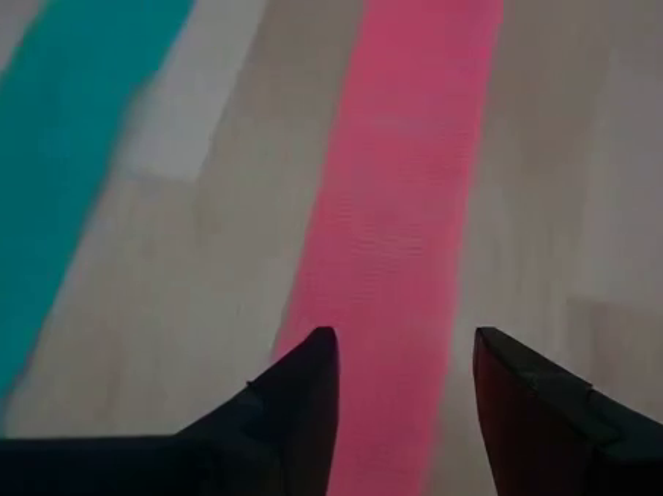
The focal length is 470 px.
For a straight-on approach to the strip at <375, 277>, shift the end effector 0.5 centimetres to the left and 0.1 centimetres up.
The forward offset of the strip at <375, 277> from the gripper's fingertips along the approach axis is 4.1 centimetres.
